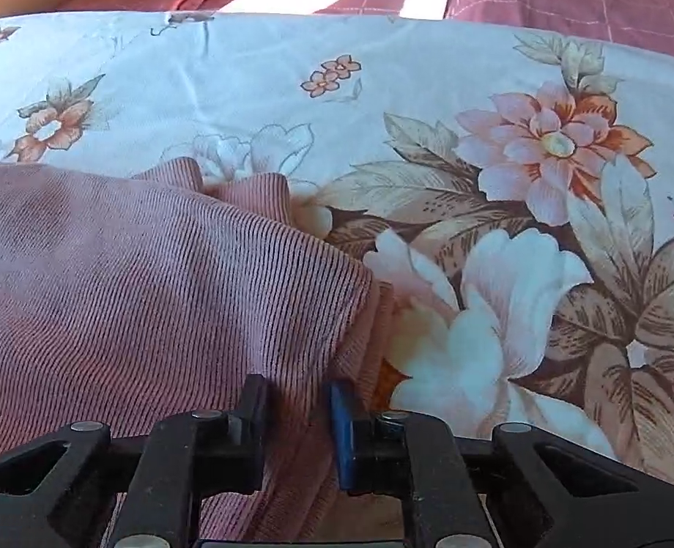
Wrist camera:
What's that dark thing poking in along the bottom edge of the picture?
It's a black two-fingered gripper, probably the one belonging to the robot or hand-held device taking the photo.
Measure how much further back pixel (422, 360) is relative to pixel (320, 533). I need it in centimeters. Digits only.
5.5
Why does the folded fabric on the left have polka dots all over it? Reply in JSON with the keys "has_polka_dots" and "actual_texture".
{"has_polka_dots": false, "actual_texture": "fine ribbed lines"}
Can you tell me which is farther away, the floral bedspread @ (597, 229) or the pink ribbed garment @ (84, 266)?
floral bedspread
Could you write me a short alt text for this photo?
A black gripper reaches toward soft ribbed fabric lying on a flower-printed cloth.
